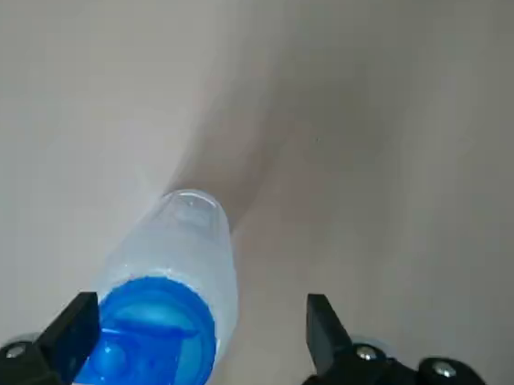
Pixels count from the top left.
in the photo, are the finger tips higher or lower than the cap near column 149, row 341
Higher
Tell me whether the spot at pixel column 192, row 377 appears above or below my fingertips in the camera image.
Below
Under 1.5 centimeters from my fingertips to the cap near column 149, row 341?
No
